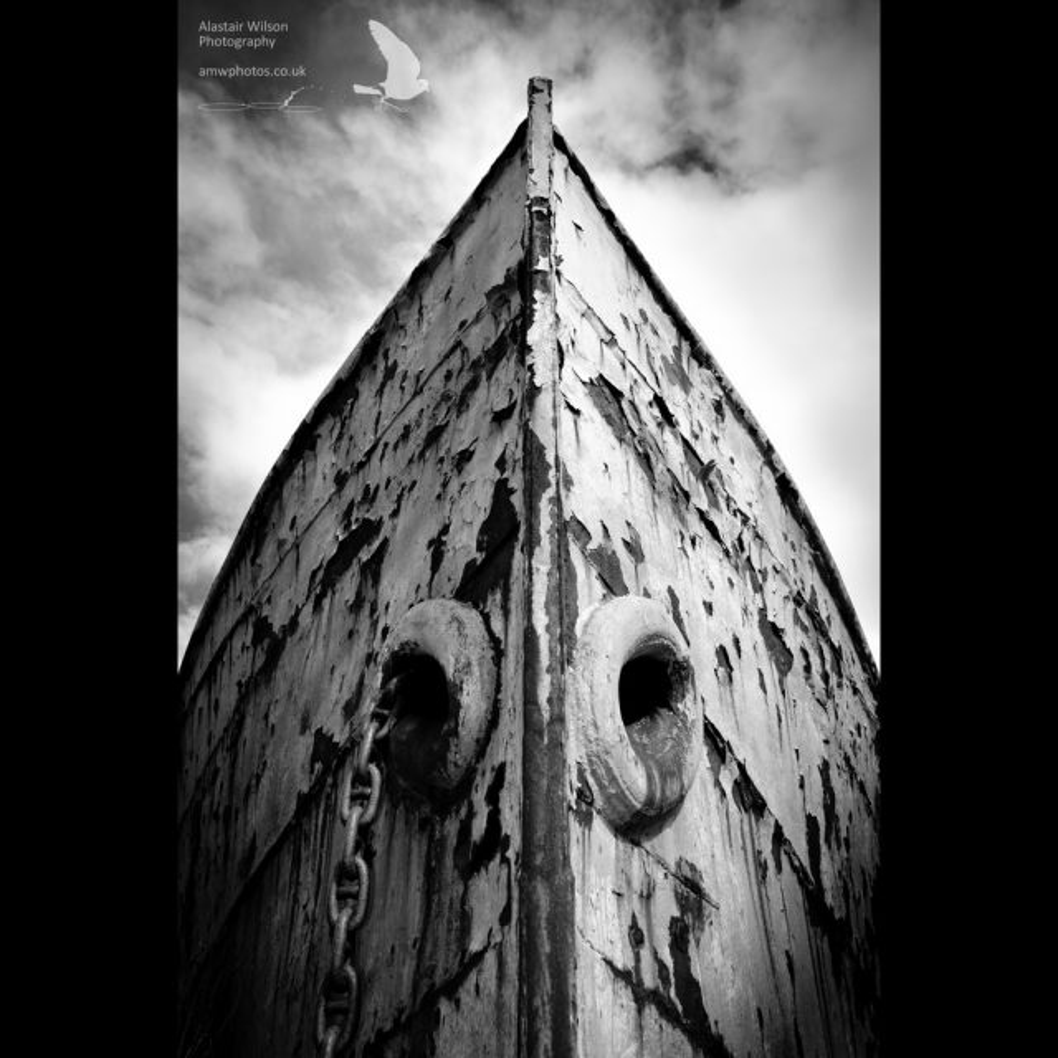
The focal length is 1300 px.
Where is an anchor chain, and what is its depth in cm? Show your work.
Location: (352, 883)
Edge pixels: (329, 1055), (389, 681)
Size in the image = √((389 - 329)² + (1055 - 681)²) = 379 px
Real size ≈ 85.0 cm
Depth = focal length · real size / size in the image = 1300 · 85.0 / 379 = 291.6 cm
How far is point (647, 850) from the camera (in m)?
2.844
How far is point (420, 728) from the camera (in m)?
3.030
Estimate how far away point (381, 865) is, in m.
2.990
